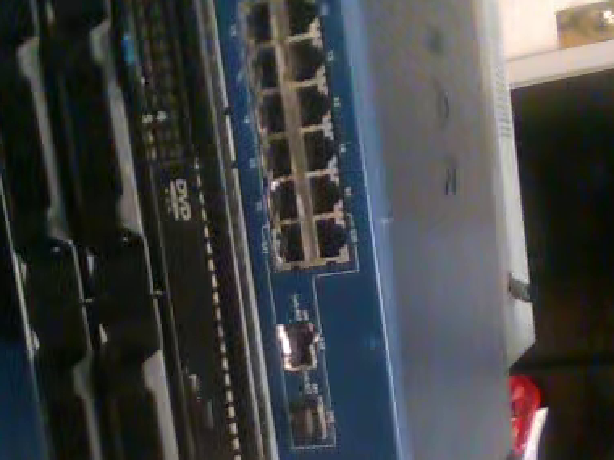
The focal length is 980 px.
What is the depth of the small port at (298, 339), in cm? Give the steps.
Physical span ≈ 1.6 cm
Opposite edges: (298, 322), (298, 370)
Apparent span = 370 − 322 = 48 px
Distance = focal length × physical span ÷ apparent span = 980 × 1.6 ÷ 48 = 32.7 cm
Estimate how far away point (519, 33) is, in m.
2.427
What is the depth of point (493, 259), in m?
0.503
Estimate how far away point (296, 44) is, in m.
0.315
